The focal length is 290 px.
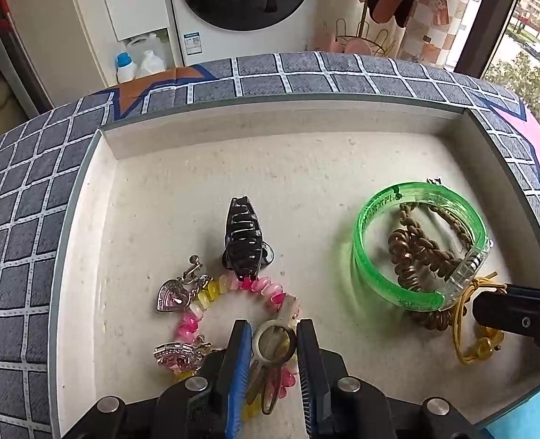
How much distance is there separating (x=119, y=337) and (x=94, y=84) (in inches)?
41.53

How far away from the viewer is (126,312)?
0.141 meters

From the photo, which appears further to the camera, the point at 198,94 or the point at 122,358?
the point at 198,94

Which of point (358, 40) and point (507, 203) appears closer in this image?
point (507, 203)

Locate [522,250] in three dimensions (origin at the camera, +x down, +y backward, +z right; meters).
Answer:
(0.015, -0.147, 0.178)

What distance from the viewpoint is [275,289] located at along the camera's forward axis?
0.459 ft

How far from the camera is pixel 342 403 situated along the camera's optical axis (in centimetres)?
6.8

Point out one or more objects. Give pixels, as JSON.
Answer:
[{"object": "pale ring", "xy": [273, 341]}]

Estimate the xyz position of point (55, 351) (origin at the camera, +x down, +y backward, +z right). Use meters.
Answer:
(0.059, -0.101, -0.105)

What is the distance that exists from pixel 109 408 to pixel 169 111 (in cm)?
17.8

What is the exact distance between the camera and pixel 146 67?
0.973m

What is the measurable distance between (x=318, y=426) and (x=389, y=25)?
1.415 m

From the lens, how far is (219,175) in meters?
0.189

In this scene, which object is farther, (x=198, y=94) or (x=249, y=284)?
(x=198, y=94)

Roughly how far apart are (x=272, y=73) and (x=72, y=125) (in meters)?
0.204

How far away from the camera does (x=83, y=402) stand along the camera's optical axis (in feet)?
0.342

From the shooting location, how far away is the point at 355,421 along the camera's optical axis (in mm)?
59

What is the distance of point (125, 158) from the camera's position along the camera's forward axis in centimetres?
20.0
